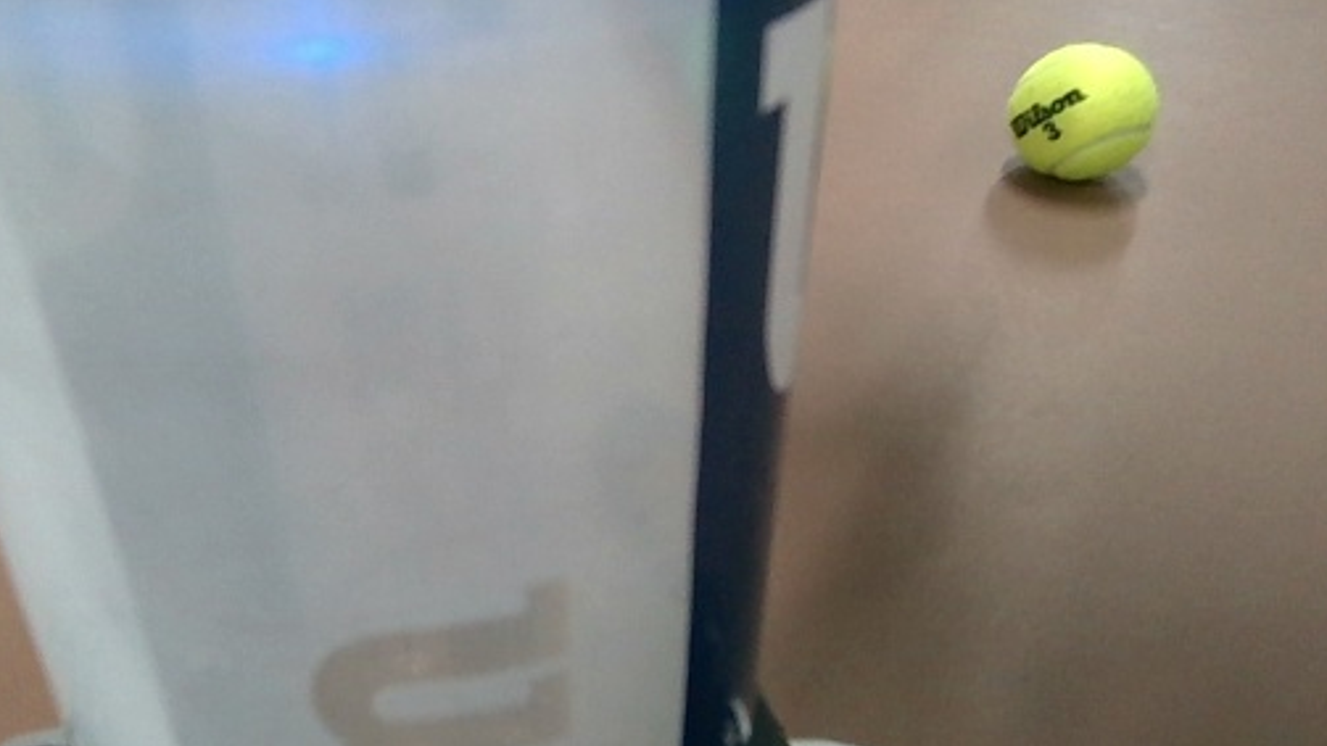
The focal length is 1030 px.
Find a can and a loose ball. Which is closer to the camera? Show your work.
Can: at (336, 288), depth ~ 6.1 cm
Loose ball: at (1085, 109), depth ~ 49.7 cm
Comparison: 6.1 < 49.7
Closer to the camera: can
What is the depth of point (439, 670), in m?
0.075
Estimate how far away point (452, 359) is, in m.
0.065
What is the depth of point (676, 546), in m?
0.080
